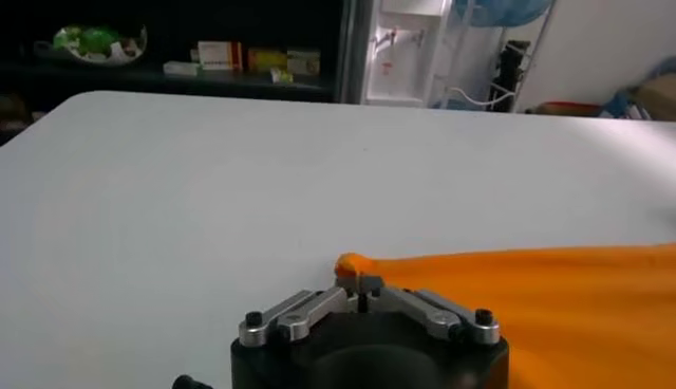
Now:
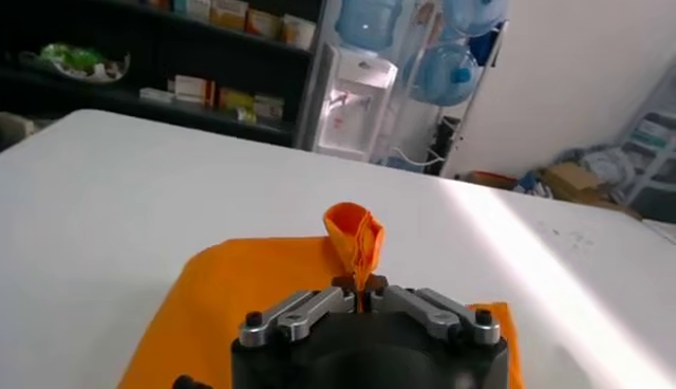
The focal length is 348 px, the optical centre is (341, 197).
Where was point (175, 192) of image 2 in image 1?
[222, 201]
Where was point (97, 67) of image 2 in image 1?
[114, 46]
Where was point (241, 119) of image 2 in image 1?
[275, 82]
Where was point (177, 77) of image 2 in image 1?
[200, 44]
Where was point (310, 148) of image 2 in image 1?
[356, 102]
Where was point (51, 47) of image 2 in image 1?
[62, 31]
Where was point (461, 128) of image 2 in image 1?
[534, 53]
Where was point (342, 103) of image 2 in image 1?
[390, 42]
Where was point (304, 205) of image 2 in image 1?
[420, 191]
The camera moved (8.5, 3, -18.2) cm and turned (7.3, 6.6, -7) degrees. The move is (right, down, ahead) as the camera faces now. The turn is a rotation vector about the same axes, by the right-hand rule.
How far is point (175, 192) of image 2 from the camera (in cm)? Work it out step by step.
Match in image 1: (222, 201)
Lens distortion: small
With the camera's turn undone = (222, 201) rotated by (-7.3, -6.6, 7) degrees = (172, 229)
Shift in y = 229 - 192 = 37 px
Pixels from centre = 229 - 197 = 32 px
Depth = (focal length * move down - pixels from centre * move ahead) / shift = (348 * 3 - 32 * (-18.2)) / 37 = (1044 - (-582.4)) / 37 = 1626.4 / 37 = 44.0 cm
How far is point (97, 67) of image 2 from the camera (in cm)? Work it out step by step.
Match in image 1: (114, 46)
Lens distortion: small
With the camera's turn undone = (114, 46) rotated by (-7.3, -6.6, 7) degrees = (85, 57)
Shift in x = 85 - 97 = -12 px
Pixels from centre = 85 - 341 = -256 px
Depth = (focal length * move right - pixels from centre * move ahead) / shift = (348 * 8.5 - (-256) * (-18.2)) / (-12) = (2958 - 4659.2) / (-12) = -1701.2 / (-12) = 141.8 cm
